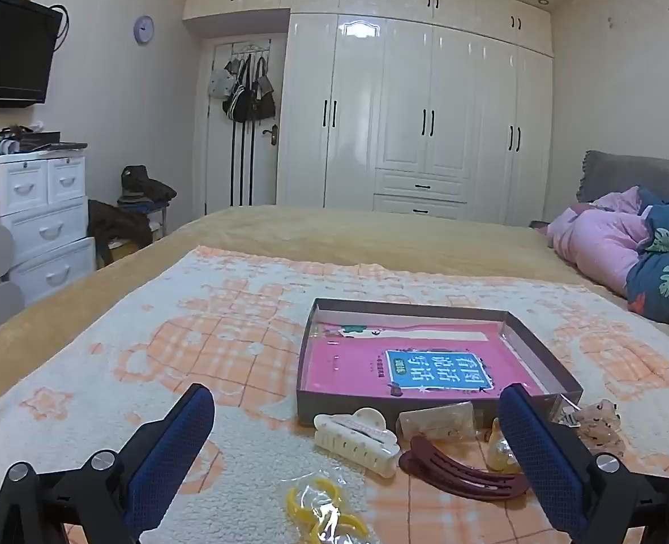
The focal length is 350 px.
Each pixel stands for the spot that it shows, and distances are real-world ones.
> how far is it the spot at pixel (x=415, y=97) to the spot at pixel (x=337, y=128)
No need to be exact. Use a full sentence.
The distance of the spot at pixel (x=415, y=97) from the spot at pixel (x=337, y=128) is about 0.7 m.
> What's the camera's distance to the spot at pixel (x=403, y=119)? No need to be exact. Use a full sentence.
From the lens, the spot at pixel (x=403, y=119) is about 2.6 m away.
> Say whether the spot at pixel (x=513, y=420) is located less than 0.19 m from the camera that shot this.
Yes.
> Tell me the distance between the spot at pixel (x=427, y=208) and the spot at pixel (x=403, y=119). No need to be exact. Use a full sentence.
Taking depth into account, the spot at pixel (x=427, y=208) and the spot at pixel (x=403, y=119) are 0.8 m apart.
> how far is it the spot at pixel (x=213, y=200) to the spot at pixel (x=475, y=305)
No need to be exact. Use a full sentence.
The 3D distance between the spot at pixel (x=213, y=200) and the spot at pixel (x=475, y=305) comes to 3.3 m.
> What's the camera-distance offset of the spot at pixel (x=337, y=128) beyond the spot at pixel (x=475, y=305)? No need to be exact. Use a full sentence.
The camera's distance to the spot at pixel (x=337, y=128) is greater than its distance to the spot at pixel (x=475, y=305) by 2.1 m.
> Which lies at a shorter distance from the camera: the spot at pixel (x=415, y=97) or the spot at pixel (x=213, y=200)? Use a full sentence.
Of the spot at pixel (x=213, y=200) and the spot at pixel (x=415, y=97), the one nearer the lens is the spot at pixel (x=415, y=97).
